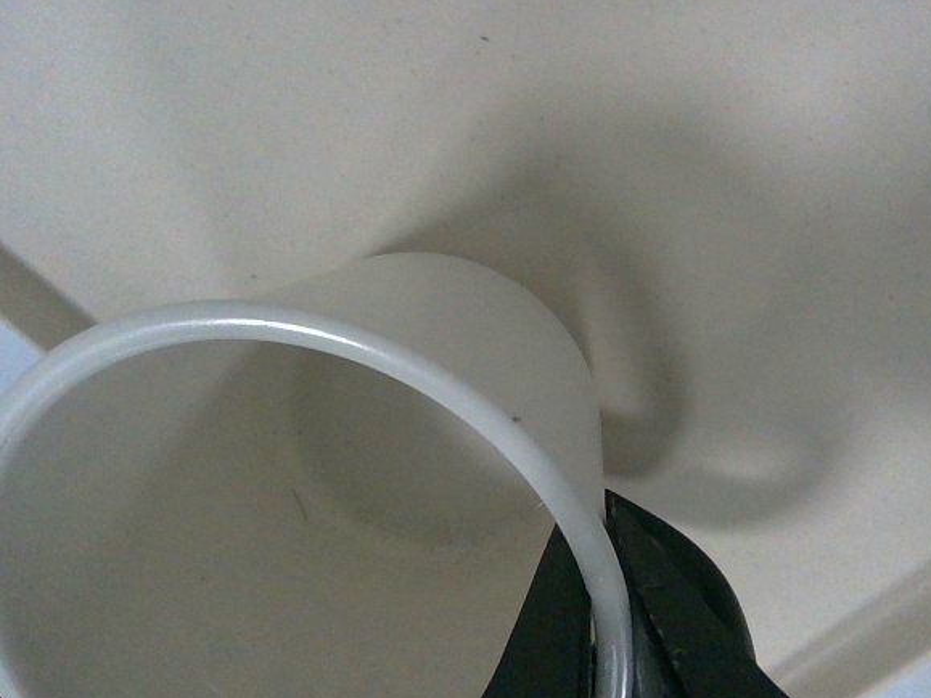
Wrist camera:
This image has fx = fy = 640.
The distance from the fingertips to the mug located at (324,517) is ninety-four millimetres.
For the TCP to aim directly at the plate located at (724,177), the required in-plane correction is thirty-eight millimetres right and thirty-seven millimetres up.
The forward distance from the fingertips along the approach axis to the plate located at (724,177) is sixty-eight millimetres.
